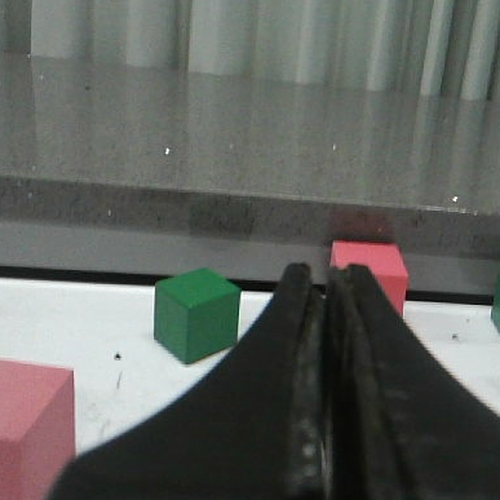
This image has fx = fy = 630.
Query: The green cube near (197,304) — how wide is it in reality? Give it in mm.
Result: I'd estimate 64 millimetres.
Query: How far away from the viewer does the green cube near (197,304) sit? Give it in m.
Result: It's roughly 0.470 metres from the lens.
